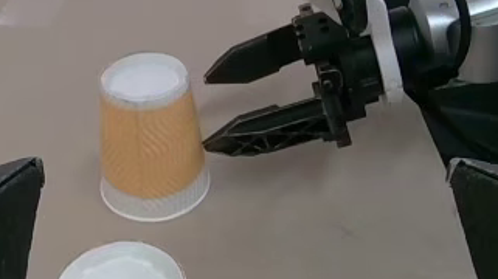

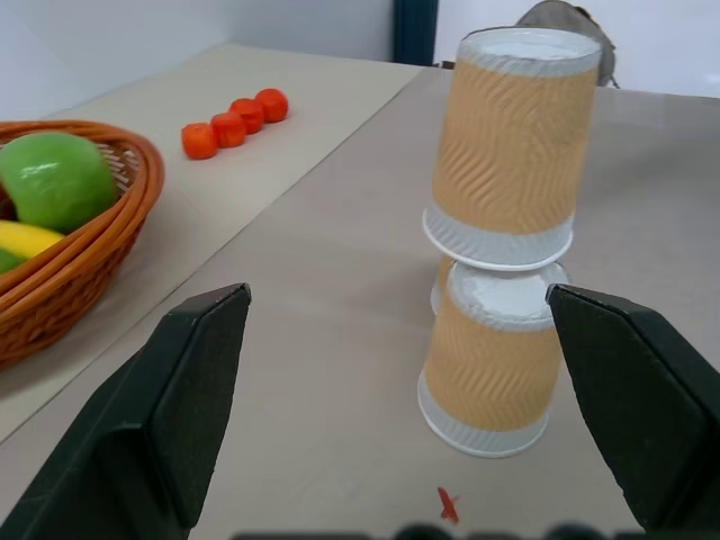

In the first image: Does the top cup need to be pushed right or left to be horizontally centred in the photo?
Right

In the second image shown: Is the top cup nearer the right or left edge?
Right

